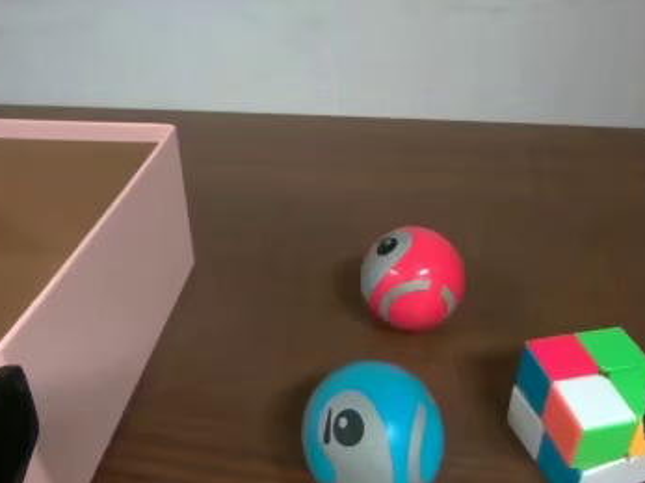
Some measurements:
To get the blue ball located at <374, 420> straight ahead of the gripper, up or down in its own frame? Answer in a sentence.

To aim directly at the blue ball located at <374, 420>, the end effector must shift, in its own frame, down.

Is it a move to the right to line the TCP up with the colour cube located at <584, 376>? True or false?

True.

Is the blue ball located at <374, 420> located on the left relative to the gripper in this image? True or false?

False.

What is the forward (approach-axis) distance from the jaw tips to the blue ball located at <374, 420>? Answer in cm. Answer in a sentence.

Ignoring sideways offset, the blue ball located at <374, 420> is ahead of the fingertips along the approach axis by 10.2 cm.

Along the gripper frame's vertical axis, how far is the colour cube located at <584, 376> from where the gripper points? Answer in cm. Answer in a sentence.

The up/down move of the end effector in its own frame that lines it up with the colour cube located at <584, 376> is 11.4 cm down.

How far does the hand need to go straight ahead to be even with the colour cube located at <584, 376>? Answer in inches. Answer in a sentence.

The approach depth from the fingertips to the colour cube located at <584, 376> is about 5.1 in.

